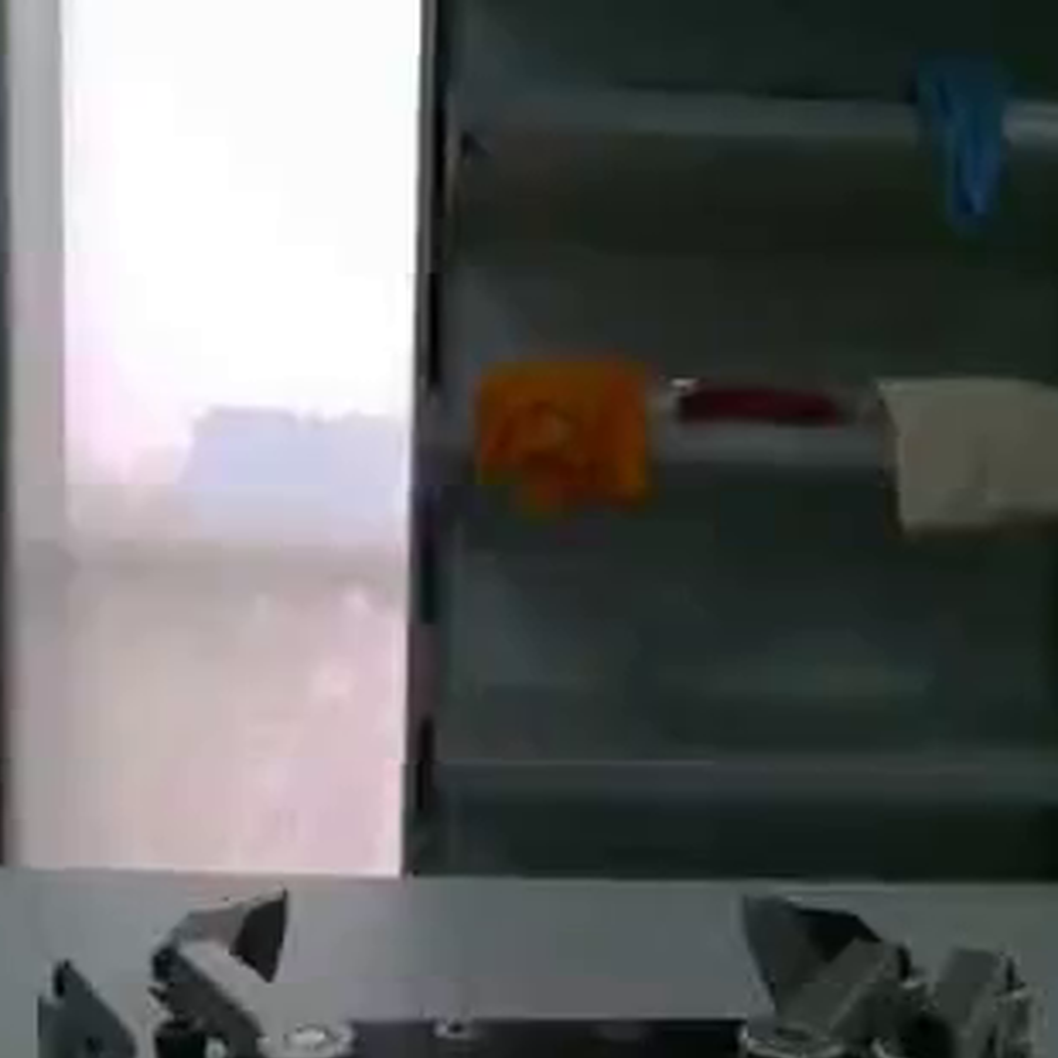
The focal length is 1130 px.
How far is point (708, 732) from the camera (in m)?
1.37
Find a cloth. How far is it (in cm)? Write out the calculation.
Position in the image: (981, 428)
Opposite edges: (974, 378), (983, 528)
Size in pixels = √((983 − 974)² + (528 − 378)²) = 150 px
Actual size ≈ 16.0 cm
Depth = focal length × actual size / size in pixels = 1130 × 16.0 / 150 = 120.5 cm
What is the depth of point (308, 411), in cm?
173.9
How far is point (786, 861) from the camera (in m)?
1.61
